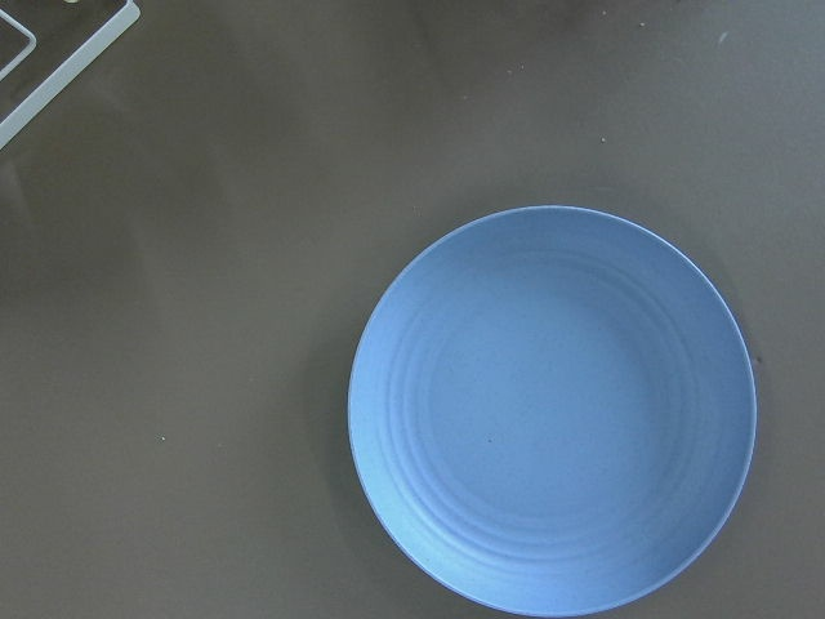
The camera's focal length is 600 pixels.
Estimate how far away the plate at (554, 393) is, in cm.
33.6
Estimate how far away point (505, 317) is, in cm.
35.3
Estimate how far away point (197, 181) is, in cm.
35.9
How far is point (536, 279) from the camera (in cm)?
35.3
